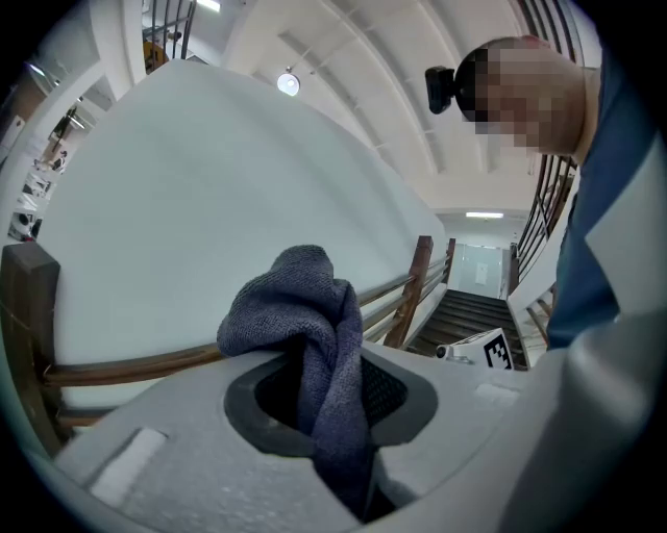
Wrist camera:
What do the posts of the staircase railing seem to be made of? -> Dark brown wood
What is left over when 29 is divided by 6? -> The remainder is 5, because 6 times 4 is 24.
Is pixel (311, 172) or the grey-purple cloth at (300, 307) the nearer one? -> grey-purple cloth at (300, 307)
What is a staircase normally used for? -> It is used for walking up or down between the floors of a building.
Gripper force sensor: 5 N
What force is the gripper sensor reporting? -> 5 N
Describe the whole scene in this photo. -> The view is from a gripper holding a bunched-up grey-purple towel near a staircase with brown railings. A person with a blurred face and a dark device on their head leans in from the right. Behind them are pale walls, a white ceiling with ridges and some lit lamps.
